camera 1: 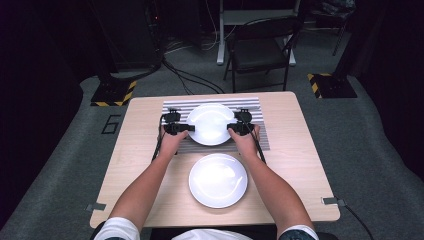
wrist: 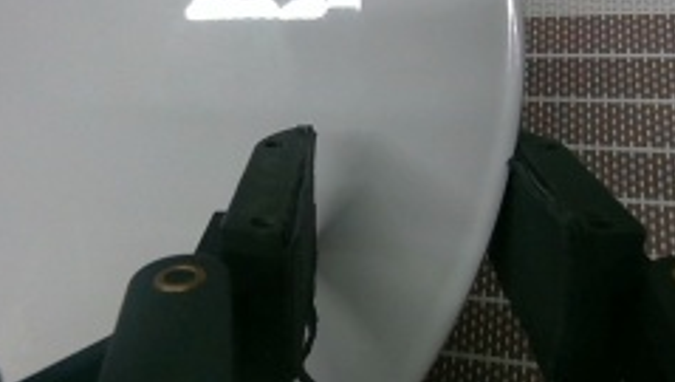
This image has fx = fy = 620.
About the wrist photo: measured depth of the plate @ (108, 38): 15.3 cm
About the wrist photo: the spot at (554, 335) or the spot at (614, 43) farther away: the spot at (614, 43)
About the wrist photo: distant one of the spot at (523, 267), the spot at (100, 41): the spot at (100, 41)
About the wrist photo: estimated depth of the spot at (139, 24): 15.2 cm
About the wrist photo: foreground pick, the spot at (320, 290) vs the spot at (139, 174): the spot at (320, 290)
